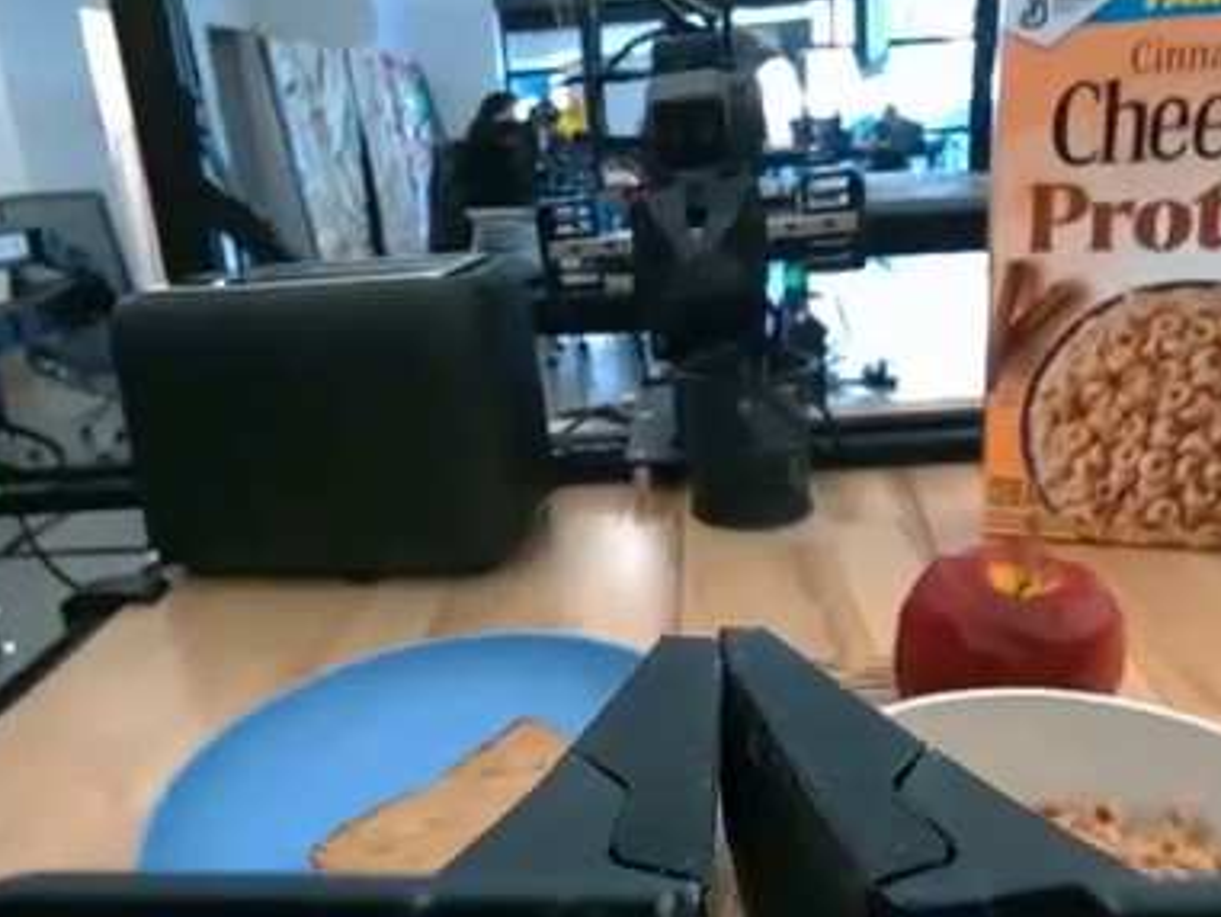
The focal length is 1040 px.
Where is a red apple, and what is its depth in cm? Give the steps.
Position in the image: (1007, 617)
Opposite edges: (903, 621), (1121, 615)
Span in the image = sqrt((1121 - 903)**2 + (621 - 615)**2) = 218 px
Actual span ~ 7.1 cm
Depth = focal length * actual span / span in the image = 1040 * 7.1 / 218 = 33.9 cm
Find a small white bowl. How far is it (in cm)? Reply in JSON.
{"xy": [1059, 745], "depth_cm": 30.1}
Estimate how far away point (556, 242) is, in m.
0.595
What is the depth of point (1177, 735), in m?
0.287
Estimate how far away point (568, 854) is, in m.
0.061
